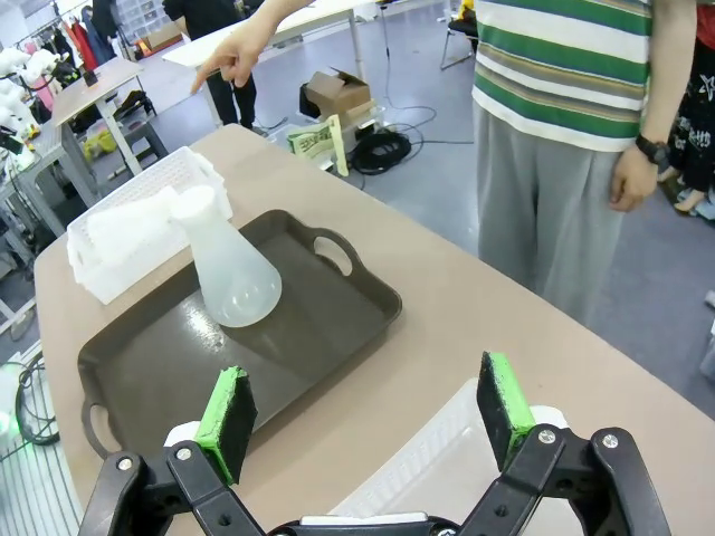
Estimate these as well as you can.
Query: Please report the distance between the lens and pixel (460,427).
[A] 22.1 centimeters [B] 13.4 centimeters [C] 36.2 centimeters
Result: C
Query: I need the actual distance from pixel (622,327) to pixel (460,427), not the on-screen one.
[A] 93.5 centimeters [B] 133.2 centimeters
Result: B
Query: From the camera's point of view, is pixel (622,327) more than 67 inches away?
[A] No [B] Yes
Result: A
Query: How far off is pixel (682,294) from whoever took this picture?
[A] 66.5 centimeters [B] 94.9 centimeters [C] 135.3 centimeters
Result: C
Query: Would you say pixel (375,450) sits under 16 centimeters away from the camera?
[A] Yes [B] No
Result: B
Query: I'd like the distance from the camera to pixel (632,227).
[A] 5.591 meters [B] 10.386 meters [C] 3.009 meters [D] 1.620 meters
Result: D
